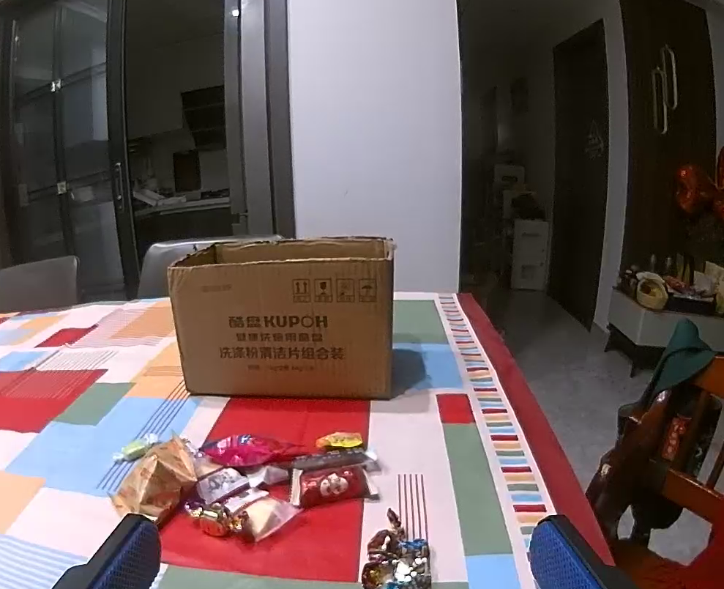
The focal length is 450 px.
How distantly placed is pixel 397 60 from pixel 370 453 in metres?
1.463

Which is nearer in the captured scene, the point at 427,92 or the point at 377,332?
the point at 377,332

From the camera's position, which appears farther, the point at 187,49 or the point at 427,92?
the point at 187,49

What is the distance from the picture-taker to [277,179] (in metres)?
1.591

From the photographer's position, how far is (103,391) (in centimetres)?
49.9

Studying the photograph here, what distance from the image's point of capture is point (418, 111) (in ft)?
4.913

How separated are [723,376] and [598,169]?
263.3 centimetres

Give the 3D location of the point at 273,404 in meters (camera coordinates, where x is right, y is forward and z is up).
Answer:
(-0.095, 0.467, -0.117)

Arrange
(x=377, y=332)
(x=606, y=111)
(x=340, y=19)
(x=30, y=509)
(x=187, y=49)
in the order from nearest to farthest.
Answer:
1. (x=30, y=509)
2. (x=377, y=332)
3. (x=340, y=19)
4. (x=606, y=111)
5. (x=187, y=49)

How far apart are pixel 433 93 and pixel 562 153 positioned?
2229mm

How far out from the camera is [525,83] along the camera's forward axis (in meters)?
3.549

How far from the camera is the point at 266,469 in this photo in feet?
1.091

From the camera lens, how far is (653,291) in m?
1.997

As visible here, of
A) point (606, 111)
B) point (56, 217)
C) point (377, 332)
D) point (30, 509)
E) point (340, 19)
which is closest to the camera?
point (30, 509)

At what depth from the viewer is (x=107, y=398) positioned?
0.481 metres

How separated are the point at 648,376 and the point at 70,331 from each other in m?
2.534

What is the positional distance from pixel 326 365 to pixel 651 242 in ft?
8.253

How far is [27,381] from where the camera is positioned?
533 mm

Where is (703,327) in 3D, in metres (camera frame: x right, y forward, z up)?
(1.878, 1.966, -0.077)

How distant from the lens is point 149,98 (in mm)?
3505

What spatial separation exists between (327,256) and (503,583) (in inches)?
16.95

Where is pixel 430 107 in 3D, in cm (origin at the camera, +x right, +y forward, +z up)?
(24.1, 149.1, 66.8)

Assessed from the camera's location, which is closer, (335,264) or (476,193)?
(335,264)
